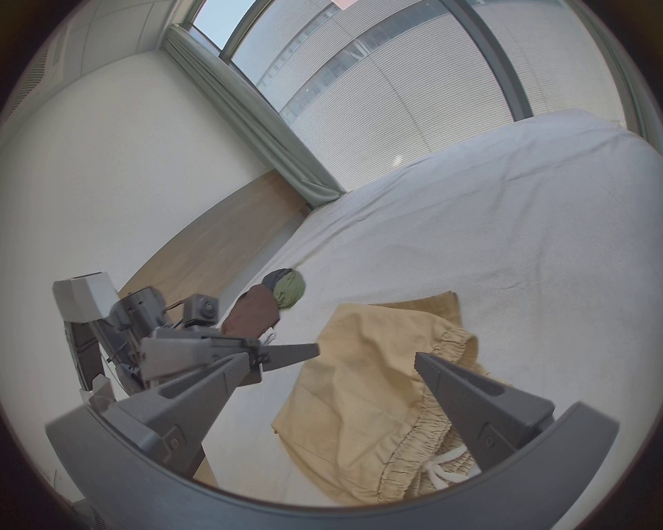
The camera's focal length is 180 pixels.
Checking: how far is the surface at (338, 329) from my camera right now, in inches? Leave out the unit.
11.3
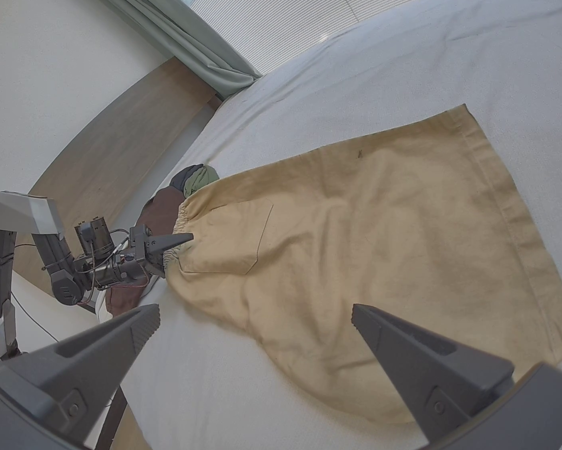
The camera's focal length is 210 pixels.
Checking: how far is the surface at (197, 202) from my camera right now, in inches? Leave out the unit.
14.1
